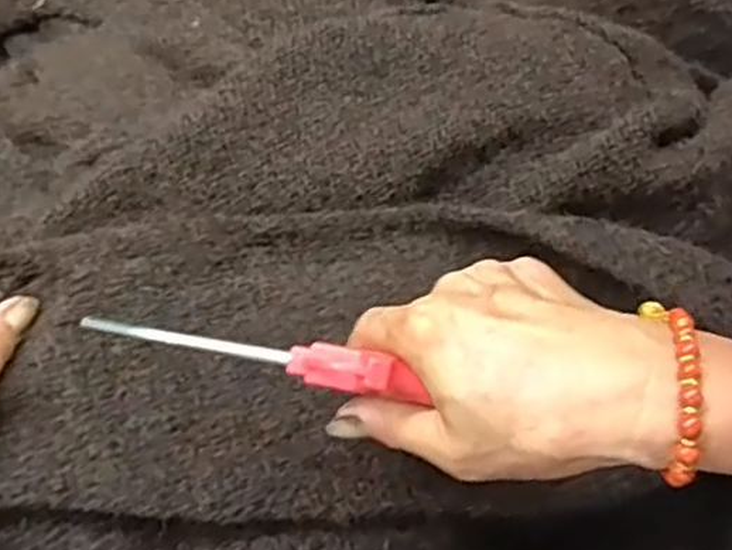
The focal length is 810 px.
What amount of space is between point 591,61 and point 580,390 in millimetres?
221

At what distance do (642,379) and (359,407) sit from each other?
117 millimetres

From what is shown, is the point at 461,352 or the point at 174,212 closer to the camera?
the point at 461,352

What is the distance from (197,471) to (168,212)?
0.414ft

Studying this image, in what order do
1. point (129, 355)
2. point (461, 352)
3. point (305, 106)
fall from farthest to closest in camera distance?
point (305, 106), point (129, 355), point (461, 352)

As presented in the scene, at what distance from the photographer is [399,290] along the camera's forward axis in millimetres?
420

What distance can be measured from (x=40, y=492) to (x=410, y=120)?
24.3 centimetres

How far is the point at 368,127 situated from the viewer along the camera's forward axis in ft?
1.423

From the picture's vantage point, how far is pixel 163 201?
0.425 m

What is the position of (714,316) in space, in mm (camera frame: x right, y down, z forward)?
(181, 20, 417)

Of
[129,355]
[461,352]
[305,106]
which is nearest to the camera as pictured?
[461,352]

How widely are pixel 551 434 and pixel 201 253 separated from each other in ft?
0.688

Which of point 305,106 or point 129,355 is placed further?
point 305,106

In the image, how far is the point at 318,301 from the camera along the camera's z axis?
0.418m

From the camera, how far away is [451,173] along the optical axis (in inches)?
17.13

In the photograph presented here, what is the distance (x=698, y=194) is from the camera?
16.61 inches

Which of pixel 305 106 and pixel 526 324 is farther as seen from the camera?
pixel 305 106

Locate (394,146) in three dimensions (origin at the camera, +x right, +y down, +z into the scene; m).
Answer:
(0.016, -0.070, 0.426)

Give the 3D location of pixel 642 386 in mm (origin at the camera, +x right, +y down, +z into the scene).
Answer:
(97, 38, 288)

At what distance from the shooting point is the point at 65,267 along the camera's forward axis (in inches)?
16.09

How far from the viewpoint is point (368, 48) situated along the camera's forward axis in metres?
0.437

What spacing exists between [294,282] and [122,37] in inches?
9.96

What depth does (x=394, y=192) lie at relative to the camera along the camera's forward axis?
16.97 inches
